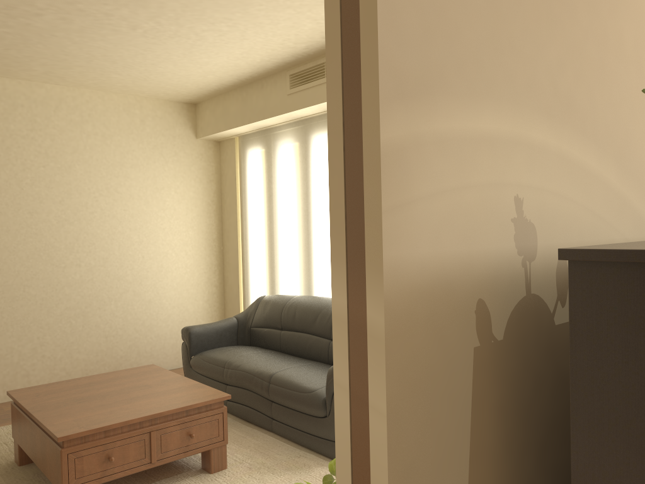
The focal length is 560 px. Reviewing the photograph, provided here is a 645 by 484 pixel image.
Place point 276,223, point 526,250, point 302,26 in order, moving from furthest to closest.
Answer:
point 276,223
point 302,26
point 526,250

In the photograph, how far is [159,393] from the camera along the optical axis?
366 centimetres

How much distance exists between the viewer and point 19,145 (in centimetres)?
525

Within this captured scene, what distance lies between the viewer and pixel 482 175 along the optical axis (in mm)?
935

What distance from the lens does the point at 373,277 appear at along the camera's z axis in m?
0.79

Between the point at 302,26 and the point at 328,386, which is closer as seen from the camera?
the point at 328,386

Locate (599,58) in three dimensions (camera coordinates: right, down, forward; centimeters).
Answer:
(61, -40, 123)

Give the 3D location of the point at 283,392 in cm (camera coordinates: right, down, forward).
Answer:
(-28, 108, 403)

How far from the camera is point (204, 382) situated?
4.96 metres

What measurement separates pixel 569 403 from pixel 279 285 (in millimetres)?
4758

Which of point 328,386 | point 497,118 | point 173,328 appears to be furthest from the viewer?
point 173,328

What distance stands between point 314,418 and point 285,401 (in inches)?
12.0

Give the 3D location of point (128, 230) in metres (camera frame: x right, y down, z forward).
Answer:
(-2.06, -0.12, 5.93)

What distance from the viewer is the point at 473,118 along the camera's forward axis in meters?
0.92

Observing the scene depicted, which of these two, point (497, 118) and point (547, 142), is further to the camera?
point (547, 142)

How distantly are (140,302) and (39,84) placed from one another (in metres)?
2.38

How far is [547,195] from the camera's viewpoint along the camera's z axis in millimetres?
1076

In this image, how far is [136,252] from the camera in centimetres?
599

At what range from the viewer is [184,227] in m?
6.35

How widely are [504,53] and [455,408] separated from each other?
24.0 inches

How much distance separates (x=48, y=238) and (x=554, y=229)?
5326mm

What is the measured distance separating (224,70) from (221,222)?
2075 mm

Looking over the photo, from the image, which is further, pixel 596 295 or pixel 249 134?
pixel 249 134
